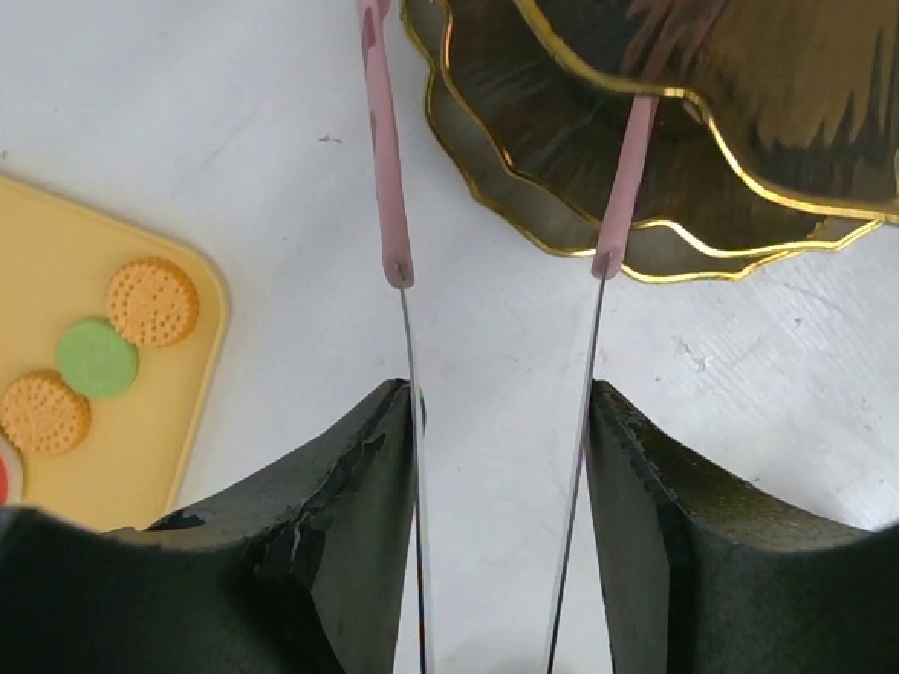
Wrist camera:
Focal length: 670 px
Input: If a hook dragged the green macaron at column 97, row 359 horizontally until it lined up with the picture's centre, would it move right or left?
Output: right
Input: If you faced the camera, which of your ears, right or left, would be farther from the green macaron at column 97, row 359?
Output: left
